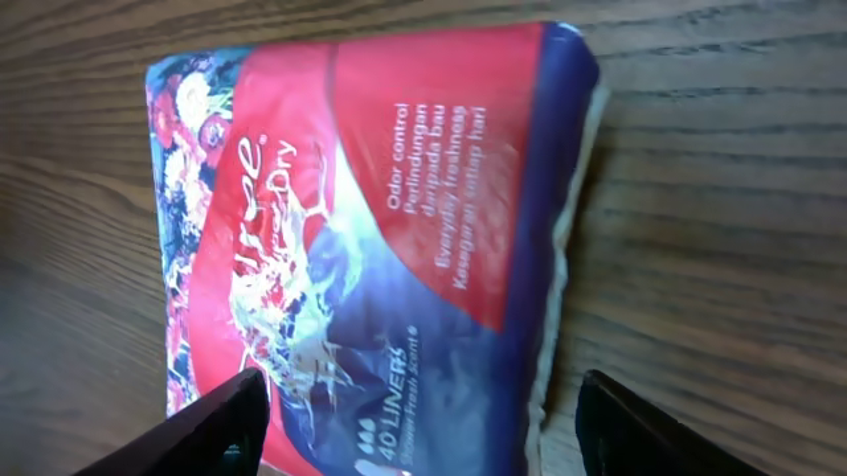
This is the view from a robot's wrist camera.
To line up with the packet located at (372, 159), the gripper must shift left.
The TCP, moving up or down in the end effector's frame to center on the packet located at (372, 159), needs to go 0.048 meters up.
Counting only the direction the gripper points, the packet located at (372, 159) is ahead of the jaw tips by 0.019 meters.
